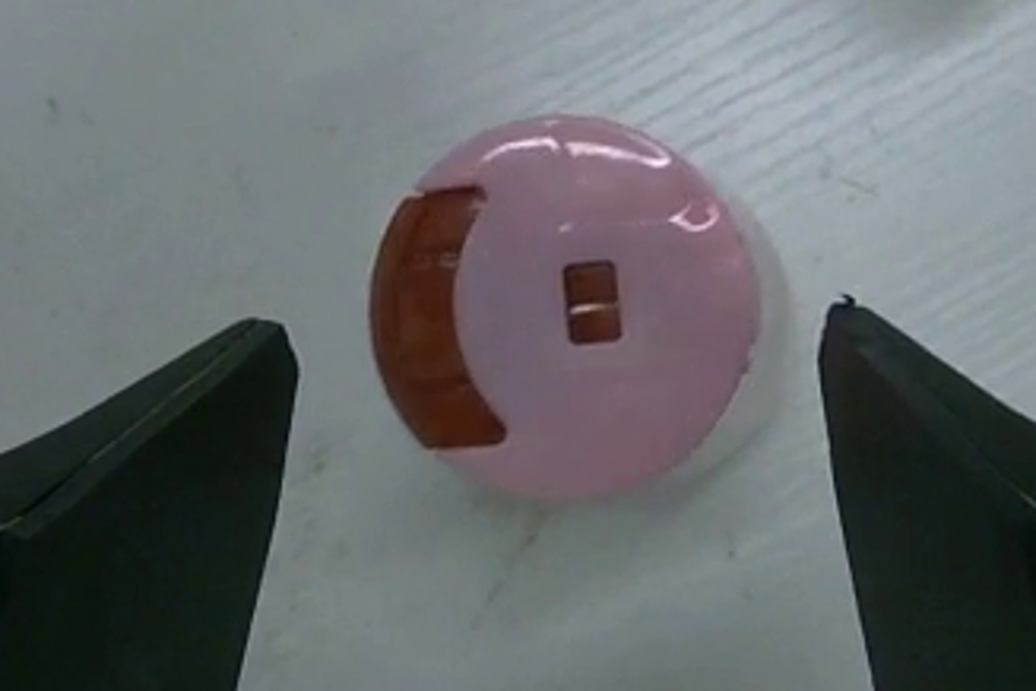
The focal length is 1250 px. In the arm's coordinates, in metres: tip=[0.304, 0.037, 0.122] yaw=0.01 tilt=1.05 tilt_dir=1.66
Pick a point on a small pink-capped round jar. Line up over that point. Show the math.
Small pink-capped round jar: at (584, 302)
Going straight down, the gripper lands at: (553, 343)
Error right in the image ≈ 0.004 m
Error up in the image ≈ 0.005 m
Image right, in the arm's axes = (cos(yaw), sin(yaw)) = (cos(0.01), sin(0.01)) = (1.000, 0.010)
Image up, in the arm's axes = (-sin(yaw), cos(yaw)) = (-0.010, 1.000)
Move = error right * image right + error up * image up = 0.004 * (1.000, 0.010) + 0.005 * (-0.010, 1.000) = (0.004, 0.005) m
Target = tip + move = (0.304, 0.037) + (0.004, 0.005) = (0.308, 0.042) m
Distance to move = sqrt(0.004^2 + 0.005^2) = 0.006 m
Lined up before moving (within 0.02 m)? 0.006 < 0.02, so yes
